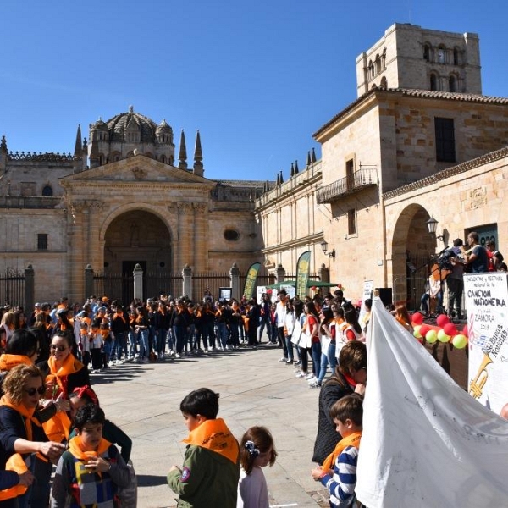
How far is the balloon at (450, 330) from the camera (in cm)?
782.4
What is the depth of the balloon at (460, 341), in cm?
730.1
